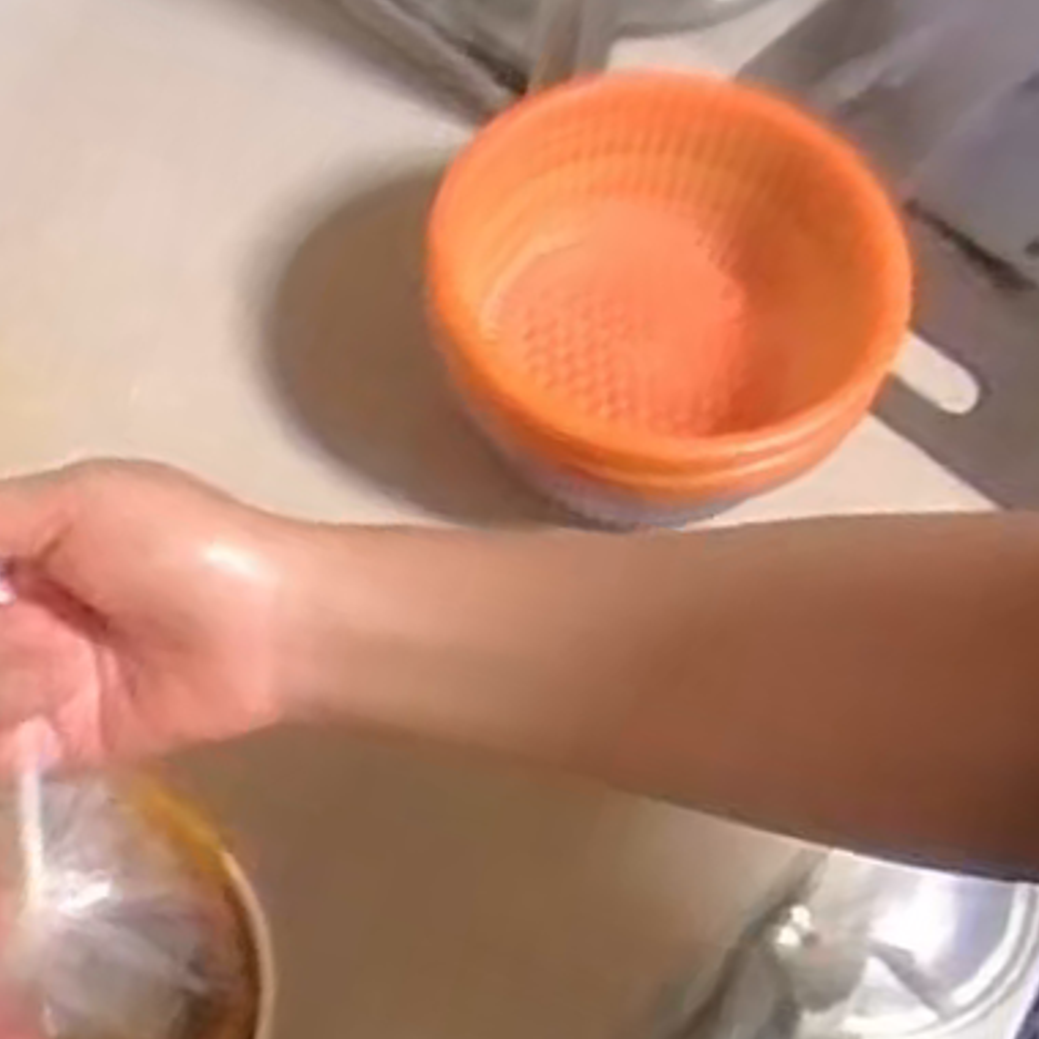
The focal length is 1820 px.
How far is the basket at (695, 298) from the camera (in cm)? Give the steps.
Edge pixels: (422, 291), (912, 291)
Physical span: about 19.8 cm
Span in the image = 912 - 422 = 490 px
Depth = focal length * physical span / span in the image = 1820 * 19.8 / 490 = 73.5 cm
